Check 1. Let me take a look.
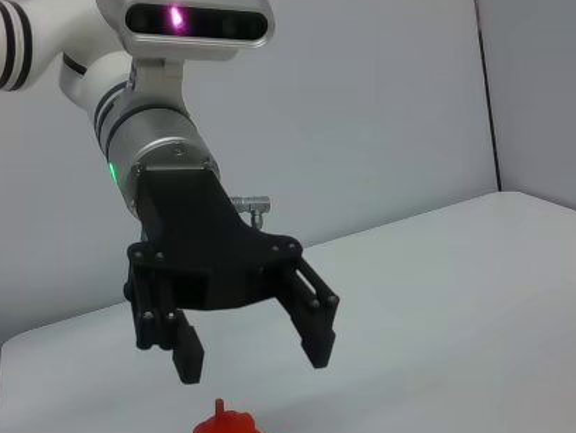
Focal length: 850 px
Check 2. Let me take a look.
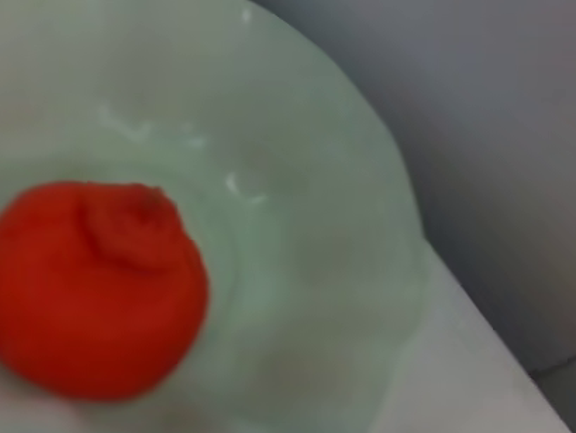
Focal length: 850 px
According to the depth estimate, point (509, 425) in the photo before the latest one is 20.9 inches from the camera.
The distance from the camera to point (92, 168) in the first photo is 33.9 inches.
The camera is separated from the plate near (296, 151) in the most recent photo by 15.3 inches.
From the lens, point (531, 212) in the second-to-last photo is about 35.8 inches away.
